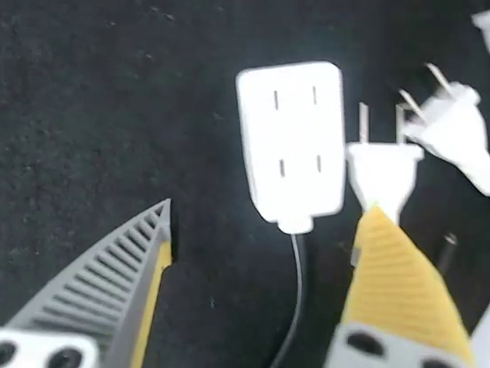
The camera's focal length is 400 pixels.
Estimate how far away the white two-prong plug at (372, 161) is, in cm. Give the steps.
Real size ~ 2.4 cm
Edge pixels: (346, 153), (416, 174)
Size in the image = sqrt((416 - 346)**2 + (174 - 153)**2) = 73 px
Depth = focal length * real size / size in the image = 400 * 2.4 / 73 = 13.2 cm
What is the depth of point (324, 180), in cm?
13.2
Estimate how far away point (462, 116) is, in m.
0.134
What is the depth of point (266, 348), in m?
0.169
